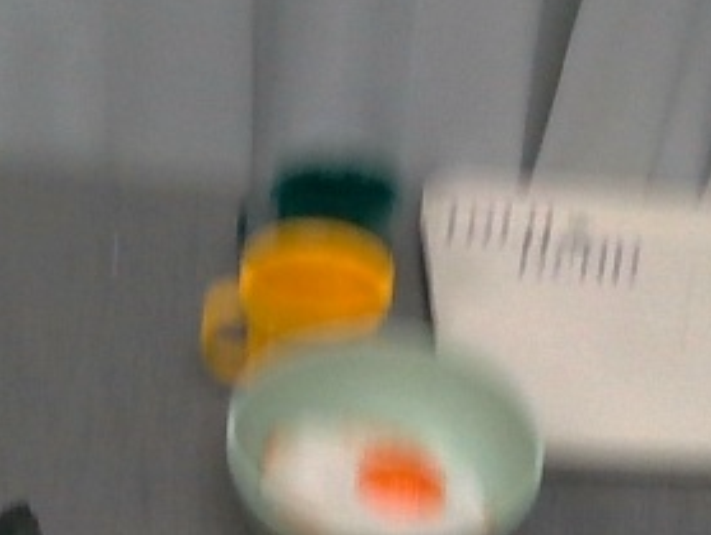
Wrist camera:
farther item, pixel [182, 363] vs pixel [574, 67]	pixel [574, 67]
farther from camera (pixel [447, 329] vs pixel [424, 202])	pixel [424, 202]
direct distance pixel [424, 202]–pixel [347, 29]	4.9 inches
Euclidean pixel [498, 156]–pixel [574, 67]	3.1 inches
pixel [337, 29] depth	26.1 inches
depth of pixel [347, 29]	26.0 inches
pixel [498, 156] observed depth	27.7 inches
